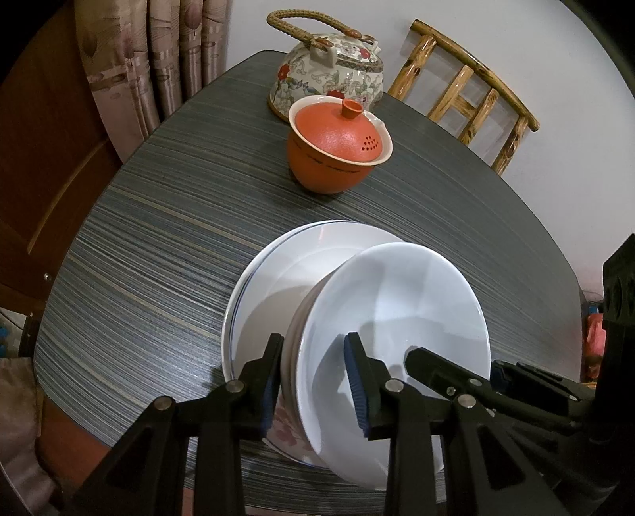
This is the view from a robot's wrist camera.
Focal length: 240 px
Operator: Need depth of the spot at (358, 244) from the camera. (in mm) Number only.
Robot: 179
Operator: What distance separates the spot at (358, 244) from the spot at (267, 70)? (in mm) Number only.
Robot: 330
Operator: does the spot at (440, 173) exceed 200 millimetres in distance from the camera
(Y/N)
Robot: Y.
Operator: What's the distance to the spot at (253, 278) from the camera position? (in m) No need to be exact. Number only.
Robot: 0.14
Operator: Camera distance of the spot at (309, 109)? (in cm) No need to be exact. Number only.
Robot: 16
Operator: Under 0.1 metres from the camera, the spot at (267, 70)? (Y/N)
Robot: N.
